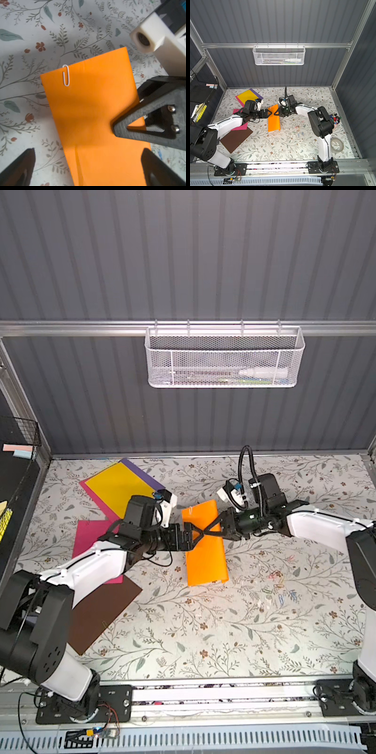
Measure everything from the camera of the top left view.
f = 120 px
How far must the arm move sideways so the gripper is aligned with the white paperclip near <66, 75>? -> Something like 2.3 cm to the left.
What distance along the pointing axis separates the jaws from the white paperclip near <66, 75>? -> Looks like 6.0 cm.
